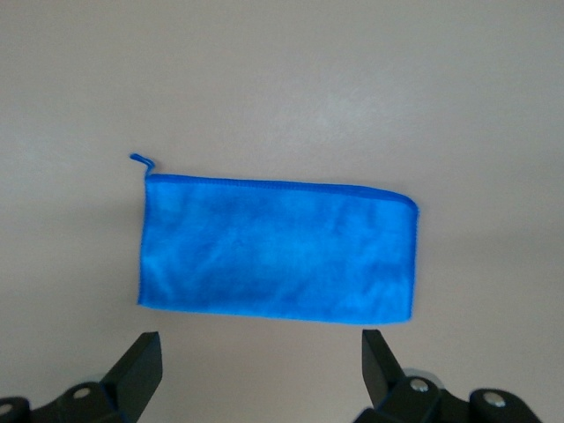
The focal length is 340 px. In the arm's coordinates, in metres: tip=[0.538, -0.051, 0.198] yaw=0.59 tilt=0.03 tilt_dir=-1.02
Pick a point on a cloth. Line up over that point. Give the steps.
Cloth: at (265, 248)
Going straight down, the gripper lands at: (272, 241)
Error right in the image: about -0.007 m
Error up in the image: about -0.007 m
Image right, in the arm's axes = (cos(yaw), sin(yaw)) = (cos(0.59), sin(0.59)) = (0.831, 0.556)
Image up, in the arm's axes = (-sin(yaw), cos(yaw)) = (-0.556, 0.831)
Move = error right * image right + error up * image up = -0.007 * (0.831, 0.556) + (-0.007) * (-0.556, 0.831) = (-0.002, -0.010) m
New position = tip + move = (0.538, -0.051) + (-0.002, -0.010) = (0.536, -0.061) m
Distance to move = sqrt((-0.002)^2 + (-0.010)^2) = 0.010 m
Lined up before the move (within 0.02 m)? 0.010 < 0.02, so yes
